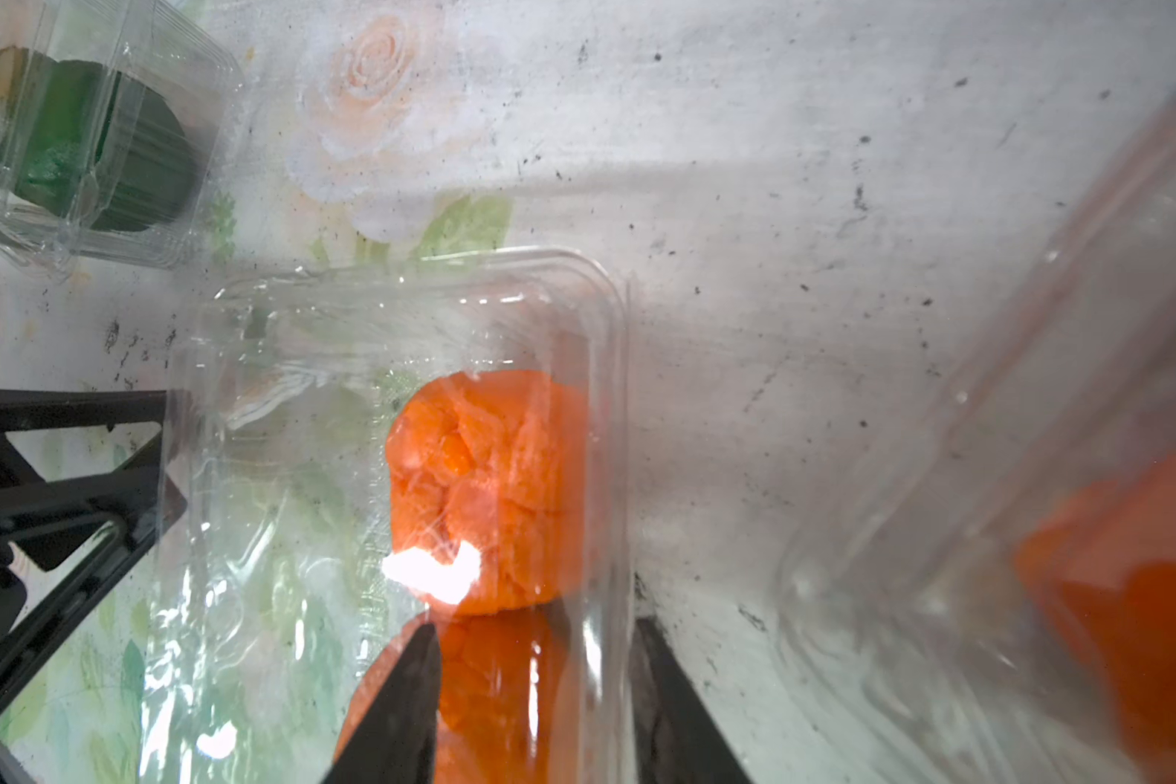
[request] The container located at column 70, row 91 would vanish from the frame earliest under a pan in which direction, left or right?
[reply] right
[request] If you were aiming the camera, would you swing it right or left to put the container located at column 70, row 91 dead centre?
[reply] left
